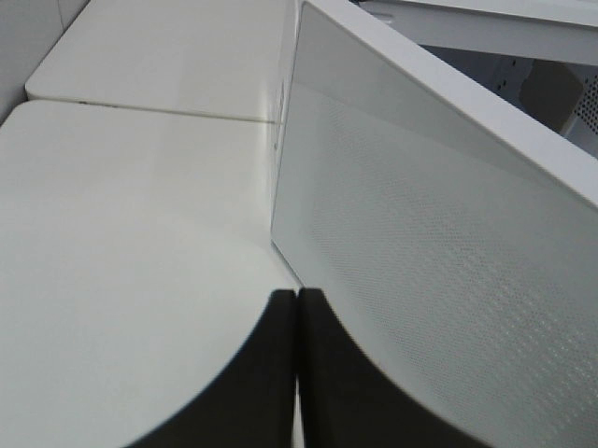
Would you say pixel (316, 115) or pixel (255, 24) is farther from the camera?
pixel (255, 24)
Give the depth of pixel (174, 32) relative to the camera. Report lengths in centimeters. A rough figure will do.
79
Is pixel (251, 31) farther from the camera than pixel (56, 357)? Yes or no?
yes
